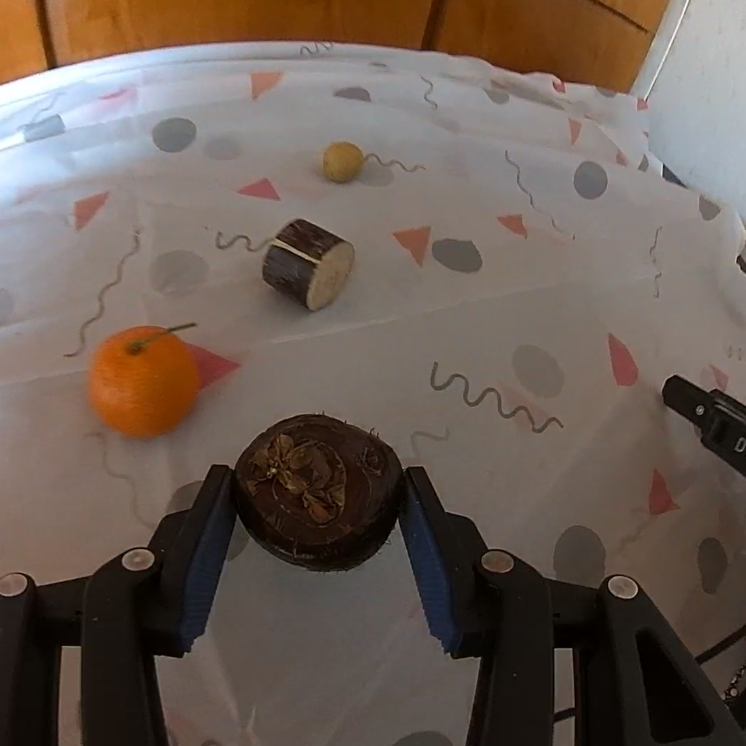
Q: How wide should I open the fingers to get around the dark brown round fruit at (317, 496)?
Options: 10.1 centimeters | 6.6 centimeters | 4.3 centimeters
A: 4.3 centimeters
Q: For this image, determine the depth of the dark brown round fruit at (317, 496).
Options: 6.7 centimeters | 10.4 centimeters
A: 10.4 centimeters
